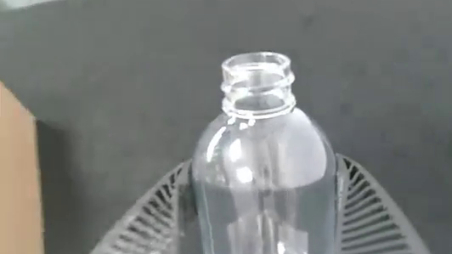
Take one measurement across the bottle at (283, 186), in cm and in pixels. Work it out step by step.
Actual size ≈ 4.3 cm
Opposite edges: (194, 186), (335, 186)
Size in the image = 335 - 194 = 141 px
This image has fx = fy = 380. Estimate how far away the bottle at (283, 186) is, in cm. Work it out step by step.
Depth = focal length * actual size / size in the image = 380 * 4.3 / 141 = 11.6 cm
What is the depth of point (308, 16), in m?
0.346
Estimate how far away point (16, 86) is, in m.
0.326
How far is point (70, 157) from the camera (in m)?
0.285
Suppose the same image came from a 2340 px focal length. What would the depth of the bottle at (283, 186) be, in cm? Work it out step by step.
Depth = focal length * actual size / size in the image = 2340 * 4.3 / 141 = 71.4 cm
